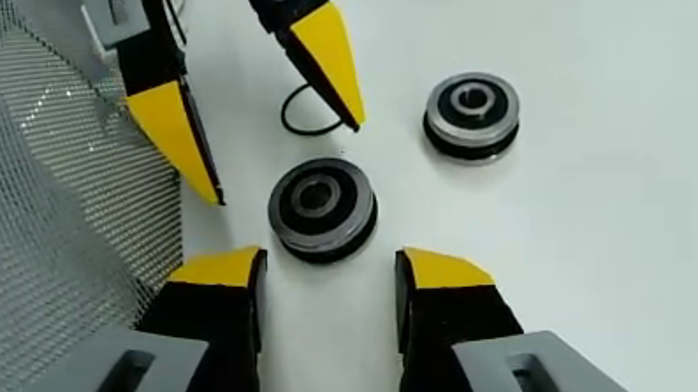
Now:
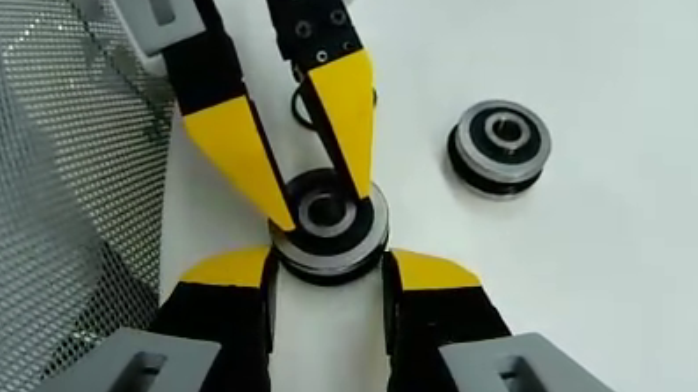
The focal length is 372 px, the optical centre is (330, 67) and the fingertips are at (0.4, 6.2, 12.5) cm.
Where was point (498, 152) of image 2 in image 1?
[468, 120]
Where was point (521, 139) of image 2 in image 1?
[487, 104]
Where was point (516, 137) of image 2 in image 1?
[482, 104]
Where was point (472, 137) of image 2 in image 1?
[441, 112]
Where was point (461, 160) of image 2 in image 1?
[435, 134]
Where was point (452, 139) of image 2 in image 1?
[426, 116]
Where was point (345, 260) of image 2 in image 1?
[337, 235]
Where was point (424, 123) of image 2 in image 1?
[401, 108]
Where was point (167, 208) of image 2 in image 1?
[186, 244]
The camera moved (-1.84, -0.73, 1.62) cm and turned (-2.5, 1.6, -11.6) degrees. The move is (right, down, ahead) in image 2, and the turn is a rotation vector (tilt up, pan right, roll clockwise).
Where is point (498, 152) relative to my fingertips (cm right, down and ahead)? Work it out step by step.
Same point in image 1: (468, 120)
Lens distortion: too large to triangulate
Depth: about 13.1 cm
Right of the camera: about 6.5 cm
Down from the camera: about 3.3 cm
From the fingertips = (right, down, depth) - fingertips = (6.5, 3.3, 13.1) - (0.4, 6.2, 12.5) = (6.1, -2.9, 0.6) cm
Between the fingers? no
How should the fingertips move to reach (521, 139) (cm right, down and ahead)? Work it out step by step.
Same point in image 1: (487, 104)
Lens distortion: too large to triangulate
Depth: about 13.1 cm
Right of the camera: about 7.5 cm
Down from the camera: about 2.8 cm
From the fingertips = (right, down, depth) - fingertips = (7.5, 2.8, 13.1) - (0.4, 6.2, 12.5) = (7.1, -3.4, 0.6) cm
Between the fingers? no
